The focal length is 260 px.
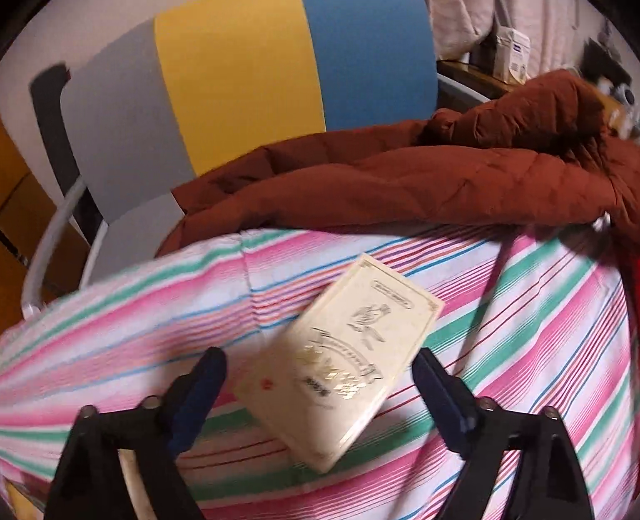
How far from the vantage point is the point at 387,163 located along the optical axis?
0.631 feet

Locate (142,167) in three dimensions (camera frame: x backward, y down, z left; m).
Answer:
(-0.556, -0.269, 0.491)

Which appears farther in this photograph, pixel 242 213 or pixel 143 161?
pixel 143 161

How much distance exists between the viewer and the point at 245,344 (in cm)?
15.8

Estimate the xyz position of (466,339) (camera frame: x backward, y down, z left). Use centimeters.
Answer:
(-14.4, 5.1, -9.7)

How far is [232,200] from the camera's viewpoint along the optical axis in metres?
0.24

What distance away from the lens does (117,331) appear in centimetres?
17.1

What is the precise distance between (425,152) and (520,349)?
6.55 inches

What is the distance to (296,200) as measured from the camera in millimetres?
199

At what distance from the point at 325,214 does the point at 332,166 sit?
50 mm

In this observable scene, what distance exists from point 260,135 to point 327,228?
20.46 inches

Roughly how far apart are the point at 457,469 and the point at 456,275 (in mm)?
138

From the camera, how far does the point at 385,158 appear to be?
200 millimetres

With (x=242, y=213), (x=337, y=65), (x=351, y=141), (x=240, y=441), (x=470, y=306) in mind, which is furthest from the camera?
(x=337, y=65)

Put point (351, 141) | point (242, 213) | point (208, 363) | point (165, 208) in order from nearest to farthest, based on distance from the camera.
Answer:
point (208, 363)
point (242, 213)
point (351, 141)
point (165, 208)

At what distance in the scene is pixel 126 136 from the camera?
48.5 centimetres

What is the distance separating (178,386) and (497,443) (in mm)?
101

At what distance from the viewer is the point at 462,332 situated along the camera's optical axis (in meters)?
0.15

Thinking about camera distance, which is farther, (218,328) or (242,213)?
(242,213)

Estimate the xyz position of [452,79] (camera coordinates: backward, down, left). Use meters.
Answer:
(-0.576, -0.575, -0.411)

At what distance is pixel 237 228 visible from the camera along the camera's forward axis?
0.22m

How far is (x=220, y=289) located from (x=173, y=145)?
58.0 centimetres

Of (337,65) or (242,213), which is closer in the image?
(242,213)
